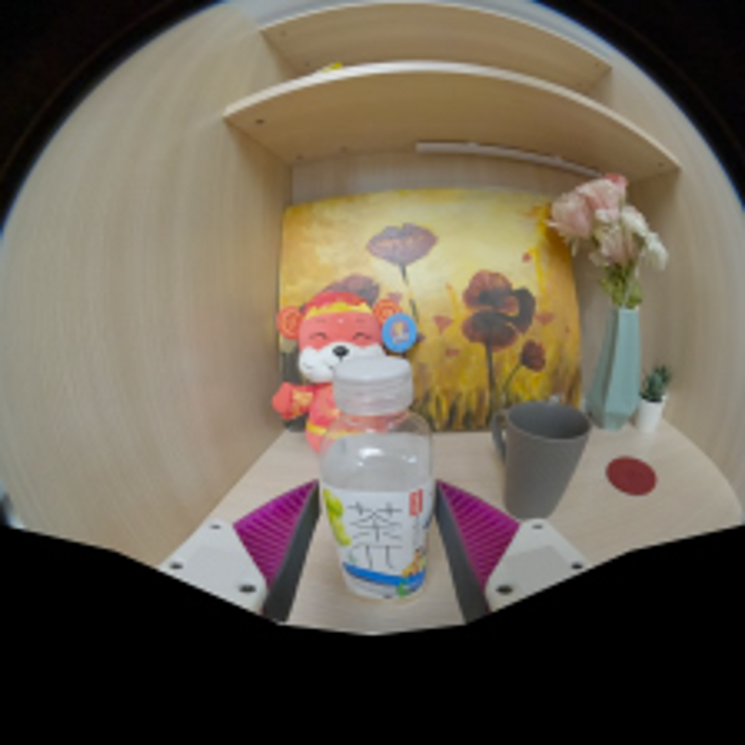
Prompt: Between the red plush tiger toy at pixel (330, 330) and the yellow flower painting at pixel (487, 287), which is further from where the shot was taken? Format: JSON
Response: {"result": "yellow flower painting"}

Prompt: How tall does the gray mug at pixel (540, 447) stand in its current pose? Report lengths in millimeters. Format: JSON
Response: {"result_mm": 106}

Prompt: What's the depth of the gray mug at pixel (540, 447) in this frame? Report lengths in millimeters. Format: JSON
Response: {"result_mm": 202}

